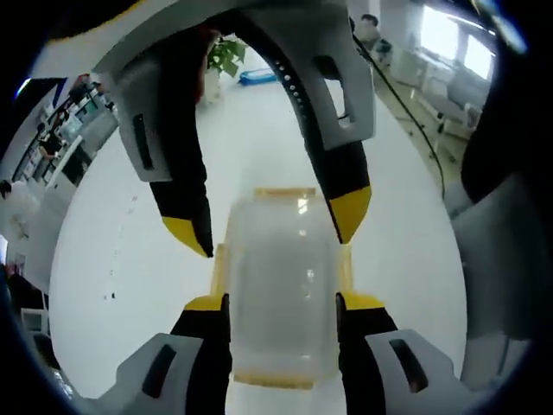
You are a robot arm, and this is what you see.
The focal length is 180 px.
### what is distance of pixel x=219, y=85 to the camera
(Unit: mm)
422 mm.

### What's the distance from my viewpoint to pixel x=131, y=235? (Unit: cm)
25.4 cm.

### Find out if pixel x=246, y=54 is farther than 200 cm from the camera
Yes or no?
No.

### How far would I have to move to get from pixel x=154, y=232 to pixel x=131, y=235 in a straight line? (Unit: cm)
6.5 cm.

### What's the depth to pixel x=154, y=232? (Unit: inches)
10.0 in.

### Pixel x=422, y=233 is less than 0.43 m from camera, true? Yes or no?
Yes.

